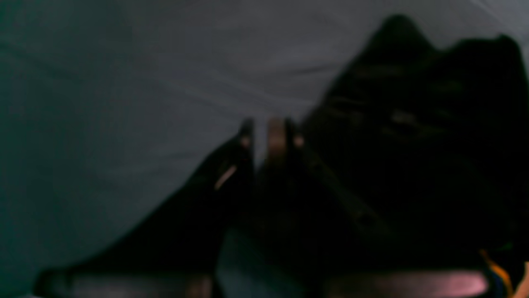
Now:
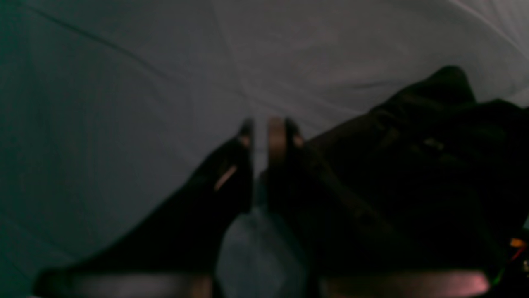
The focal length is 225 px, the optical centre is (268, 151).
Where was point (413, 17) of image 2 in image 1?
out of view
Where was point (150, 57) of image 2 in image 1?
[31, 50]
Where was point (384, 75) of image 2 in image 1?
[332, 55]
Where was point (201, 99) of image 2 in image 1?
[101, 98]
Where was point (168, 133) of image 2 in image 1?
[61, 143]
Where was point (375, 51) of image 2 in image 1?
[319, 27]
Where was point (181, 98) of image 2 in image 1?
[74, 98]
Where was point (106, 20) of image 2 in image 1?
out of view
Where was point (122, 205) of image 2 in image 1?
[10, 235]
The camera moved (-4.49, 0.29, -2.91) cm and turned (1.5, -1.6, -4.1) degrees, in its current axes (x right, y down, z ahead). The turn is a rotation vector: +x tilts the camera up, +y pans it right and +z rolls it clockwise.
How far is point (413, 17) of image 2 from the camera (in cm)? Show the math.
Match in image 1: out of view, so can't triangulate
Depth by eye ≈ 20.4 cm
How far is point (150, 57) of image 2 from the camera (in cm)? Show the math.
Match in image 1: (31, 50)
Lens distortion: too large to triangulate
Depth by eye ≈ 16.3 cm
